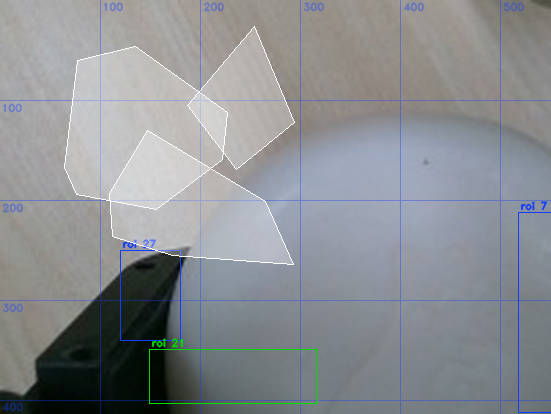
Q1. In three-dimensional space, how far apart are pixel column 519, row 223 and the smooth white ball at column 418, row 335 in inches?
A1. 0.7 in

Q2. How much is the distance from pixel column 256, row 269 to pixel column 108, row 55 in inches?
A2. 4.5 in

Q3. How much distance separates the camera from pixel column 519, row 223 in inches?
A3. 2.6 in

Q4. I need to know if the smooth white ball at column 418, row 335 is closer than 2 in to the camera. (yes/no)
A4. no

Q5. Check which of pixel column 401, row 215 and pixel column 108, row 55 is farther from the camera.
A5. pixel column 108, row 55

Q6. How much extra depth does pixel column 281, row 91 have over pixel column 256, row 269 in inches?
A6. 3.5 in

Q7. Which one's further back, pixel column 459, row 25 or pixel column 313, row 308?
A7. pixel column 459, row 25

